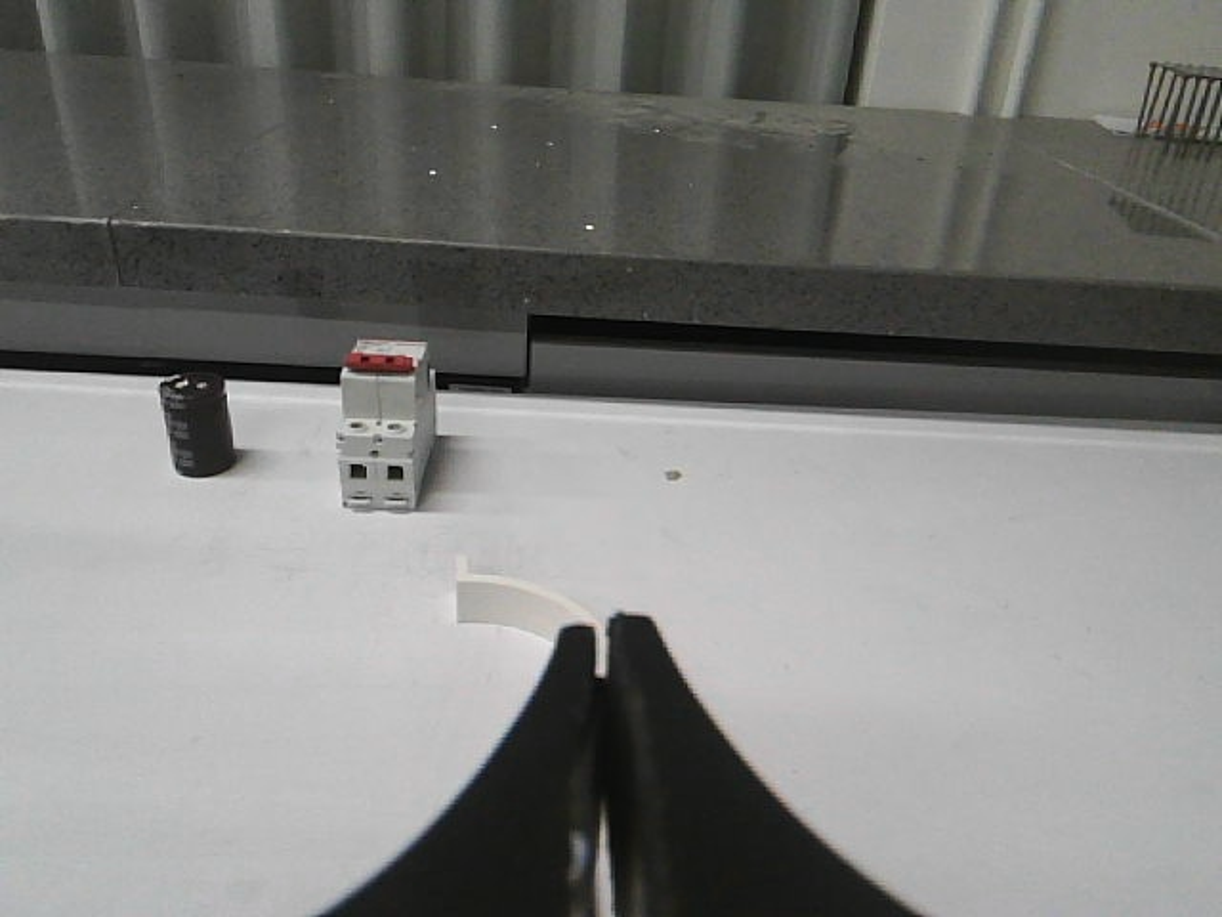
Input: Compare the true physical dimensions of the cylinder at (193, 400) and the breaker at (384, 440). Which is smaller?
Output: the cylinder
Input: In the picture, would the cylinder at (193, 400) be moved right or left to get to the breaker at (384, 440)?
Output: right
